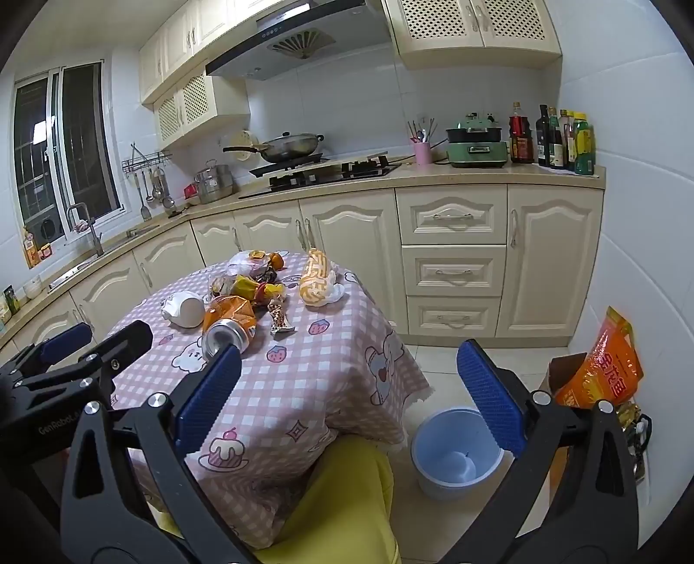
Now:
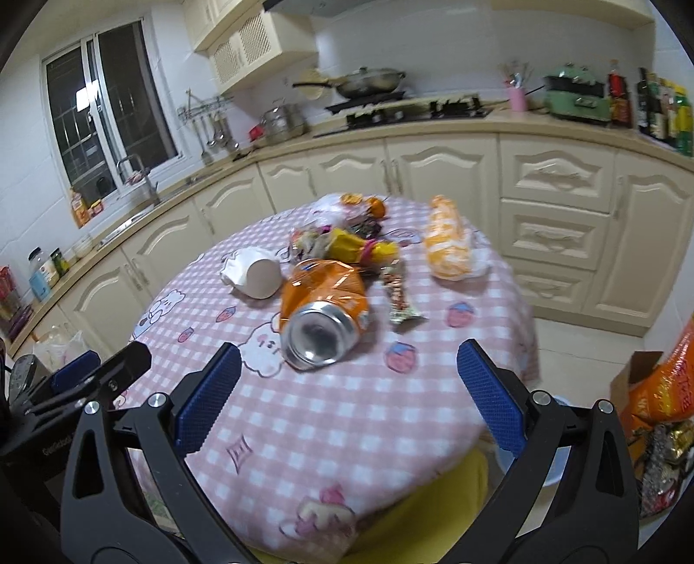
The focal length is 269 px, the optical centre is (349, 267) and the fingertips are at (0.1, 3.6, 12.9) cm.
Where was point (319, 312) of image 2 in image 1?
[224, 325]
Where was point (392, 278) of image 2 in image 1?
[275, 306]
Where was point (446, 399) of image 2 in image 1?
[302, 375]
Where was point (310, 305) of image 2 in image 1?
[219, 322]
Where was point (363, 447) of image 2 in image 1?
[249, 404]
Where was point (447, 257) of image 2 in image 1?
[311, 289]
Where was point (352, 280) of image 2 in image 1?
[246, 307]
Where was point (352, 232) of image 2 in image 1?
[255, 279]
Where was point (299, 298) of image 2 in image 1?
[213, 321]
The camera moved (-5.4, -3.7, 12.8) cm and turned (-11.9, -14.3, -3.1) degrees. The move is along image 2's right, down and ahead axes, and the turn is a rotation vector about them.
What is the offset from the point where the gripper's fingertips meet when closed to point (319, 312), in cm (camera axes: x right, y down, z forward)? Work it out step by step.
Match in image 1: (224, 325)
Lens distortion: too large to triangulate
Depth by eye ≈ 21.1 cm
Right of the camera = (x - centre x) · depth / focal length = (319 - 349) · 21.1 / 269 = -2.4 cm
Down from the camera = (y - centre y) · depth / focal length = (312 - 267) · 21.1 / 269 = 3.5 cm
Offset = (right, down, depth) - fingertips = (-2.4, 3.5, 21.1) - (0.1, 3.6, 12.9) = (-2.5, -0.1, 8.2) cm
Between the fingers? no
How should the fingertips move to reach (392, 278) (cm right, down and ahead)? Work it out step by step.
Match in image 1: (275, 306)
Lens distortion: too large to triangulate
Depth by eye ≈ 26.5 cm
Right of the camera = (x - centre x) · depth / focal length = (392 - 349) · 26.5 / 269 = 4.2 cm
Down from the camera = (y - centre y) · depth / focal length = (278 - 267) · 26.5 / 269 = 1.1 cm
Offset = (right, down, depth) - fingertips = (4.2, 1.1, 26.5) - (0.1, 3.6, 12.9) = (4.1, -2.5, 13.6) cm
Between the fingers? no
